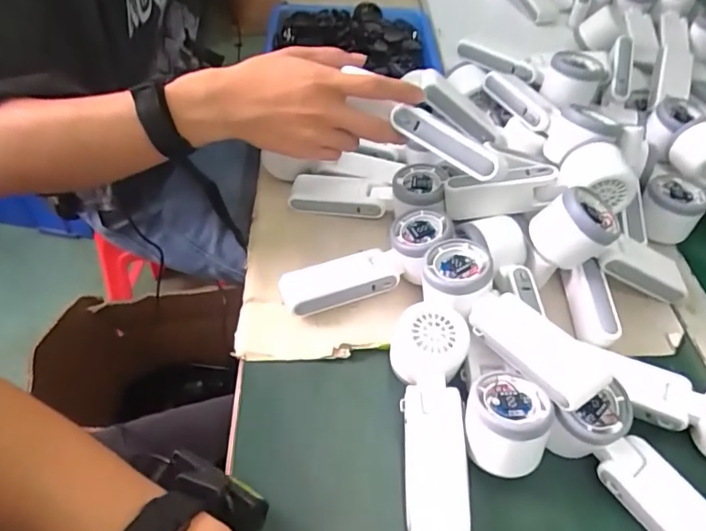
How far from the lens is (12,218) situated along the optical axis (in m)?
1.630

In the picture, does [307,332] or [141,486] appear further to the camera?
[307,332]

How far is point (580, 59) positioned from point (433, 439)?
468mm

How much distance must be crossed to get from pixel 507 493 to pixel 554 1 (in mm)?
870

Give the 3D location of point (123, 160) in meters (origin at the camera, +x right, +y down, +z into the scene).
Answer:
(-0.204, -0.093, 0.463)

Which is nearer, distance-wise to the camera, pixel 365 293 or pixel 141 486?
pixel 141 486

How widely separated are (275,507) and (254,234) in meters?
0.272

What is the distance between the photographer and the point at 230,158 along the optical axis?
744 mm

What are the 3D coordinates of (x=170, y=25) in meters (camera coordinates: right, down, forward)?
(-0.300, -0.395, 0.856)

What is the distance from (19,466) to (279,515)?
17.0 centimetres

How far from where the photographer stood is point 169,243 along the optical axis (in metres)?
0.821

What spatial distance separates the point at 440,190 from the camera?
509mm

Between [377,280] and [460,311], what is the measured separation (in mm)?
86

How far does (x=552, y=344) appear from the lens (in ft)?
1.237

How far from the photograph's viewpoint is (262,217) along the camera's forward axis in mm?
577

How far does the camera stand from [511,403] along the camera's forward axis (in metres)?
0.369

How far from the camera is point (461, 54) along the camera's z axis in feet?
2.061

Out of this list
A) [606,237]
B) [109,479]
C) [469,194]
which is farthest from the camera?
[469,194]

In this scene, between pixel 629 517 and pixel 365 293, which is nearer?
pixel 629 517

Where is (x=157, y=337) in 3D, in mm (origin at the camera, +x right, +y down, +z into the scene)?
(-381, 140, 1021)

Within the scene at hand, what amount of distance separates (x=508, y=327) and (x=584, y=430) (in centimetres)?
8.8

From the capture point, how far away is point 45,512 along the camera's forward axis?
29.7 centimetres

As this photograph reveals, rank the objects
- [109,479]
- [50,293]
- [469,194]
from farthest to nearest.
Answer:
[50,293], [469,194], [109,479]
